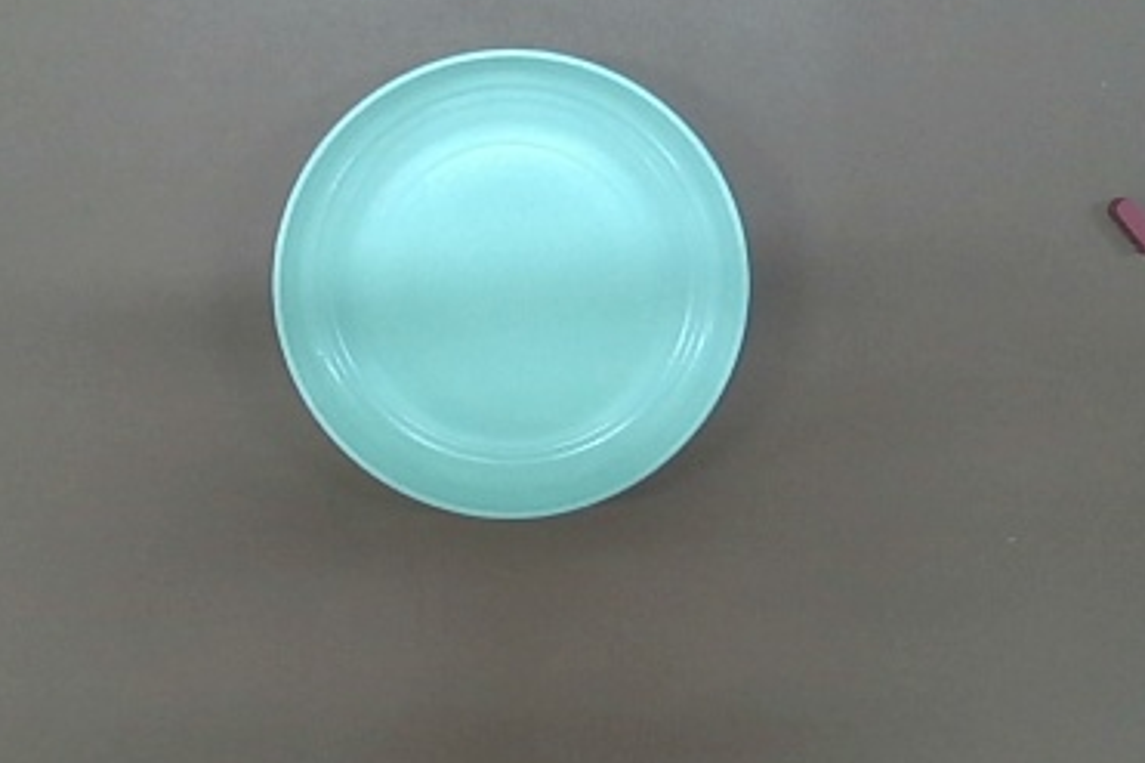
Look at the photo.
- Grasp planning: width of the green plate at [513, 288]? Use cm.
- The physical width of the green plate at [513, 288] comes out to 19.9 cm.
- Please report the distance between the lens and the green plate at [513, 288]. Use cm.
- Along the camera's viewing axis, the green plate at [513, 288] is 51.6 cm out.
